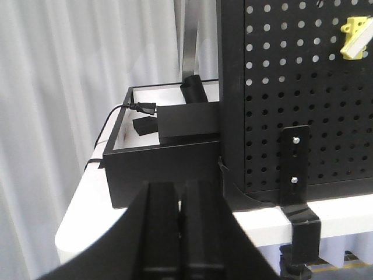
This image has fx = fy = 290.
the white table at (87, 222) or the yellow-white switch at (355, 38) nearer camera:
yellow-white switch
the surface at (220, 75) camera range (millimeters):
283
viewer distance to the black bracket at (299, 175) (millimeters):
311
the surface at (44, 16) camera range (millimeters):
917
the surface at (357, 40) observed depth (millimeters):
257
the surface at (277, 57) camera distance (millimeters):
274
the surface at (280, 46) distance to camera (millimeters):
271
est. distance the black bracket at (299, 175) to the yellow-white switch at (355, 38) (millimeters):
144
